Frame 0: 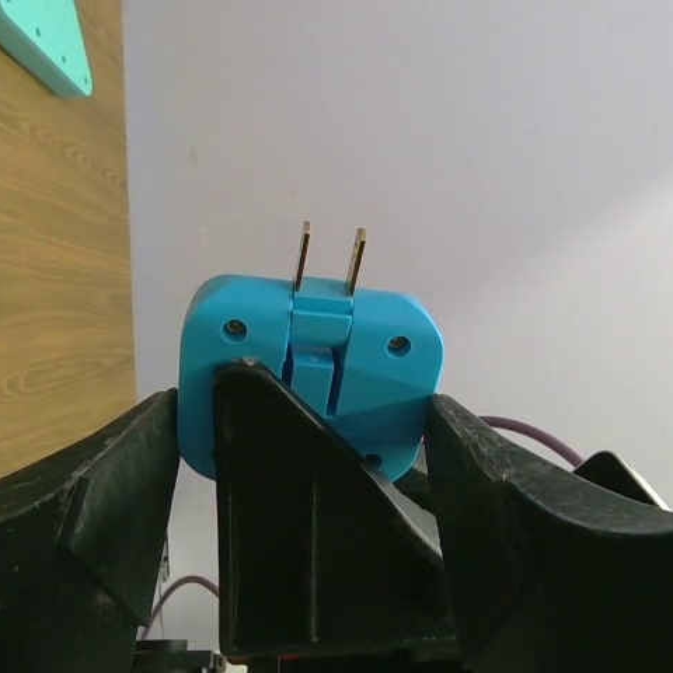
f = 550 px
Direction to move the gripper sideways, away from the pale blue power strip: right.
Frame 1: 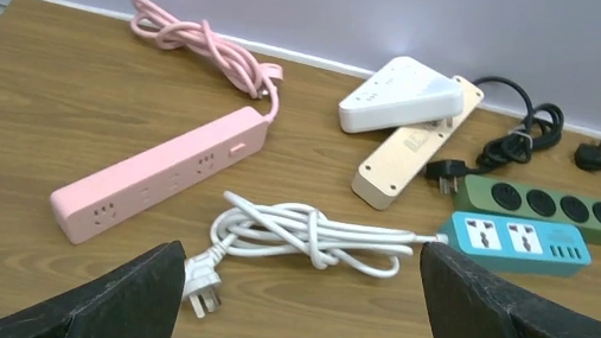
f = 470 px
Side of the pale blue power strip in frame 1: right.
